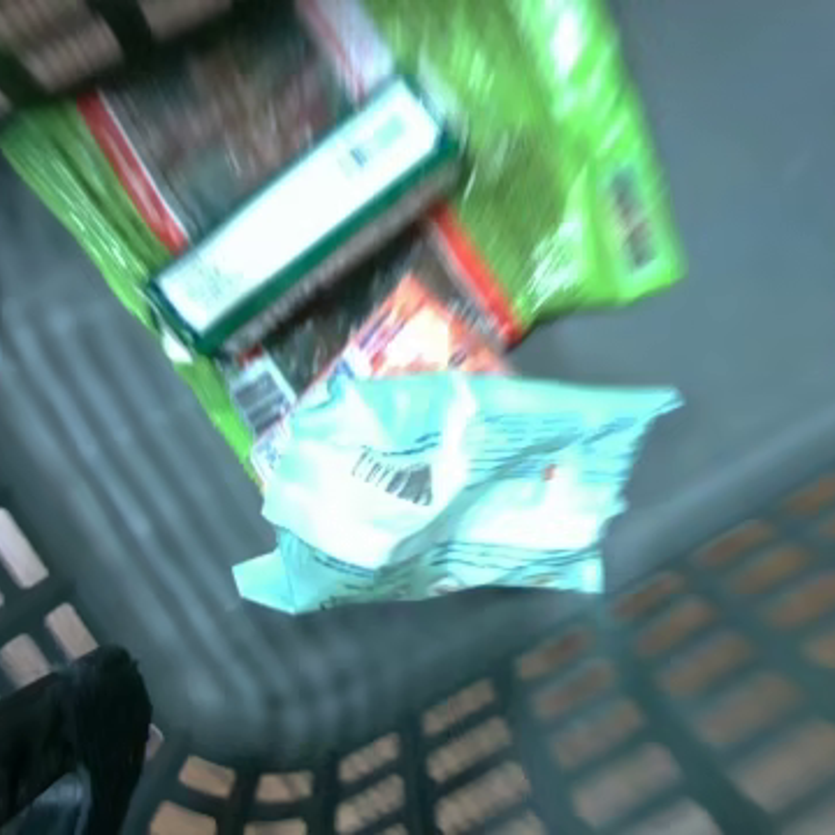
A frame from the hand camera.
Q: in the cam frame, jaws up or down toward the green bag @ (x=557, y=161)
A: Camera frame says up.
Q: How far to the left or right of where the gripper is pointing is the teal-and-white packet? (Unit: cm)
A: It comes to 2 cm to the left.
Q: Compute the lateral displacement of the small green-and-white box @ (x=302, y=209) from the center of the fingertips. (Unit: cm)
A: Roughly 6 cm to the left for the small green-and-white box.
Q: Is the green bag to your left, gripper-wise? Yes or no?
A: No.
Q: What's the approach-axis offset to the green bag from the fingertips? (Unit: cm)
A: Around 18 cm to go.
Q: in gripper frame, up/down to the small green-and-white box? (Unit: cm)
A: Go 3 cm up.
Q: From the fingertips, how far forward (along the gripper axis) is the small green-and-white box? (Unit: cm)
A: The small green-and-white box is 13 cm ahead.
